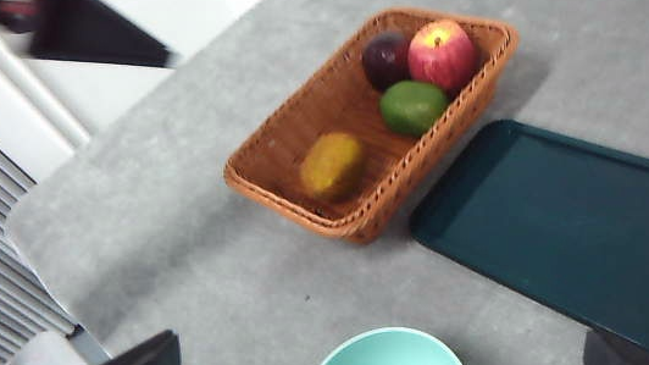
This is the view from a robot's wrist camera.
- My fingers vs the green fruit: how far apart, left to right?
- 1.1 inches to the right, approximately.
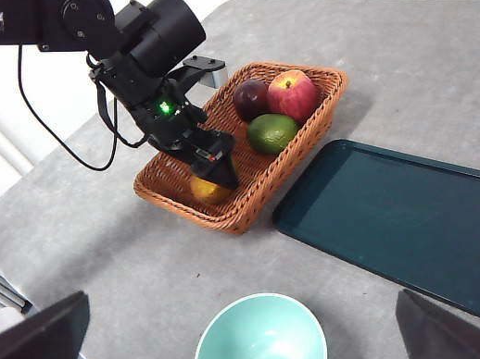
- My fingers vs the yellowish fruit: how far apart, left to right?
- 1.8 inches to the left, approximately.
